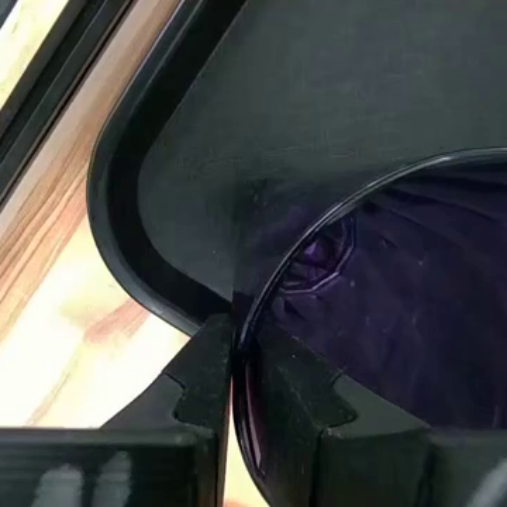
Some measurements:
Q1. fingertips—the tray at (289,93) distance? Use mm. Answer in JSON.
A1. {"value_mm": 156}

